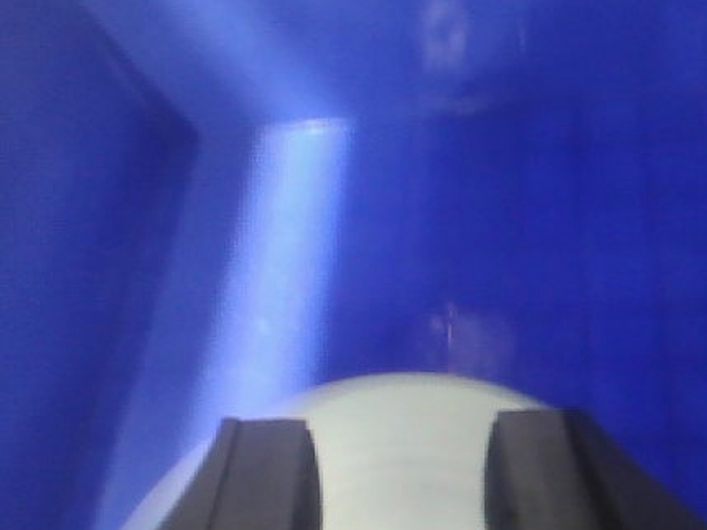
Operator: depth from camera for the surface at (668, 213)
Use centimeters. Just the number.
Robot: 39.9
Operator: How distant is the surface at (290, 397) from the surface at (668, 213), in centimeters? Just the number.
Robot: 20.9
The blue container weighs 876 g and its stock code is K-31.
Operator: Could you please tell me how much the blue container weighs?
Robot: It weighs 876 g.
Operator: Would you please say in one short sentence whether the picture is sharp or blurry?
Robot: The picture is blurry, with soft edges throughout.
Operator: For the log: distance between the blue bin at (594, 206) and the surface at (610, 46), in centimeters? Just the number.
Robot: 8.2
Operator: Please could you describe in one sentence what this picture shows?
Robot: It is a close view of the inside of a blue container, with a pale rounded object and two dark gripper fingers at the bottom.
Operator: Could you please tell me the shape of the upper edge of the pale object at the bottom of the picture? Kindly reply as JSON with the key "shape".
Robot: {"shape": "curved"}
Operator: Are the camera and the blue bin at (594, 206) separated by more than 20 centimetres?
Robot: Yes
